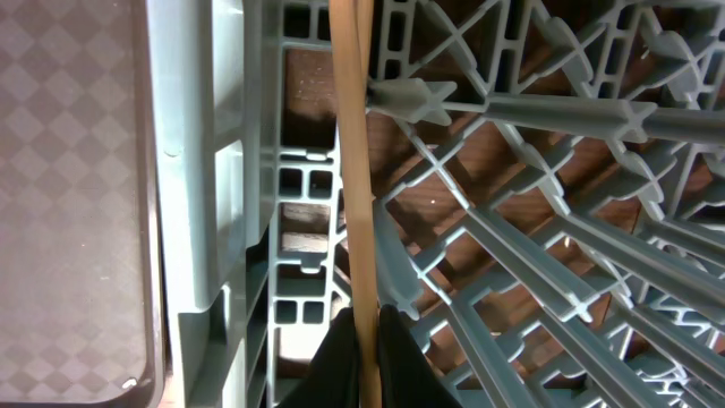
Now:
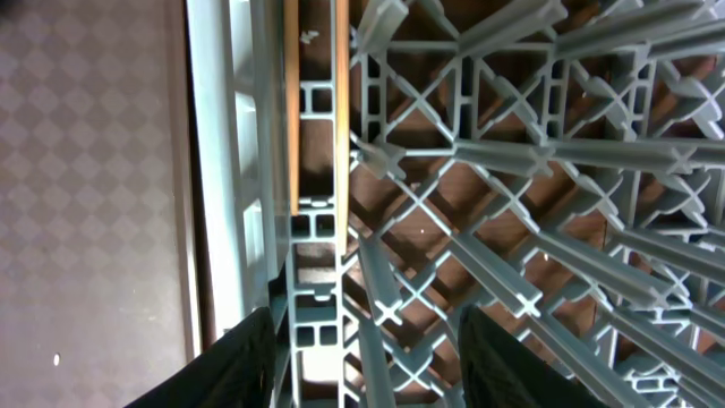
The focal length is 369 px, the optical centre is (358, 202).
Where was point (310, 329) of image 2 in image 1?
[293, 304]
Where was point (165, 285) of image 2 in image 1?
[122, 240]
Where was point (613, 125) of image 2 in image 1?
[673, 95]
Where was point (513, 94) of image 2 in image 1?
[570, 42]
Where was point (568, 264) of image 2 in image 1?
[601, 255]
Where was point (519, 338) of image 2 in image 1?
[526, 330]
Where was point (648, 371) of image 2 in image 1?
[659, 374]
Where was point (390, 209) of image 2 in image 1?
[398, 172]
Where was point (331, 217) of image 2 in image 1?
[329, 174]
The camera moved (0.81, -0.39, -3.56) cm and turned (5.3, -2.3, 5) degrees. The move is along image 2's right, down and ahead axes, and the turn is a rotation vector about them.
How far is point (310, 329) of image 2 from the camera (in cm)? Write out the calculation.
Same point in image 1: (293, 304)
Lens distortion: small
Corrected for the turn = (293, 304) rotated by (-5.3, 2.3, -5) degrees = (317, 346)
Parallax in y = 346 - 329 = 17 px
Pixels from centre = 346 - 202 = 144 px
Depth = (focal length * move down - pixels from centre * move ahead) / parallax = (369 * (-0.39) - 144 * (-3.56)) / 17 = (-143.91 - (-512.64)) / 17 = 368.73 / 17 = 21.7 cm
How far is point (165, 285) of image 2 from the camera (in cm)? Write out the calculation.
Same point in image 1: (122, 240)
Lens distortion: small
Corrected for the turn = (122, 240) rotated by (-5.3, 2.3, -5) degrees = (144, 293)
Parallax in x = 144 - 165 = -21 px
Pixels from centre = 144 - 358 = -214 px
Depth = (focal length * move right - pixels from centre * move ahead) / parallax = (369 * 0.81 - (-214) * (-3.56)) / (-21) = (298.89 - 761.84) / (-21) = -462.95 / (-21) = 22.0 cm
